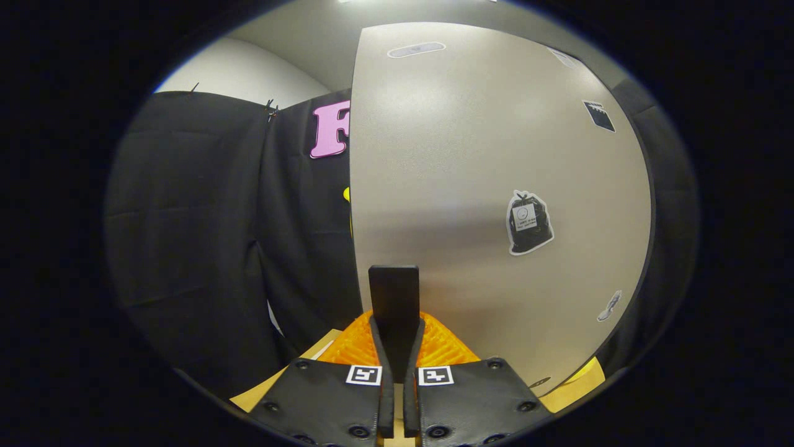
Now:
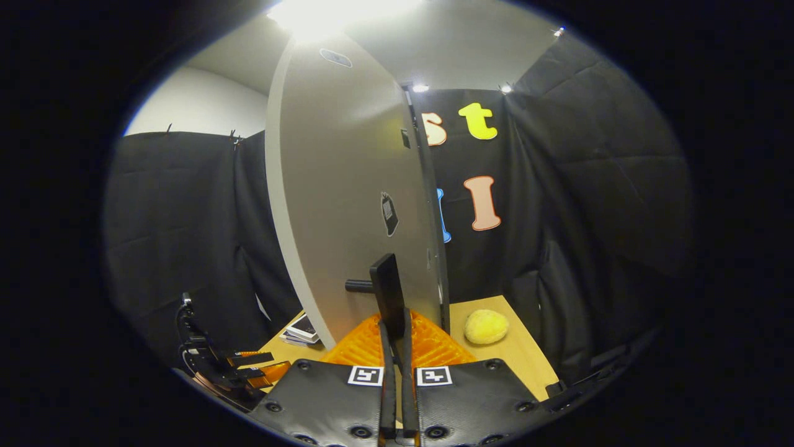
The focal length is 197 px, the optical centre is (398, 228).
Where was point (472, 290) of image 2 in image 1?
hidden
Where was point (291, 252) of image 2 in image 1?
moved
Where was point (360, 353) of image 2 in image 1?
on the gripper
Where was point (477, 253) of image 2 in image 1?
hidden
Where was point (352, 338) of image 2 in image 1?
on the gripper
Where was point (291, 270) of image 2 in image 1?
moved
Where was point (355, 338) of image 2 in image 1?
on the gripper
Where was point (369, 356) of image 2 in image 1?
on the gripper
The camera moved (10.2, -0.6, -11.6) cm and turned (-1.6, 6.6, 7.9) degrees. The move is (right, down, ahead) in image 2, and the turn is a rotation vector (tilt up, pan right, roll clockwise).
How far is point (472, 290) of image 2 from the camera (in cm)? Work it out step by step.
Same point in image 1: hidden, so can't triangulate
Estimated depth ~ 60.4 cm
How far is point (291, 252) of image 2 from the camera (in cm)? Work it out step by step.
Same point in image 1: it moved, so can't triangulate
Estimated depth ~ 8.7 cm
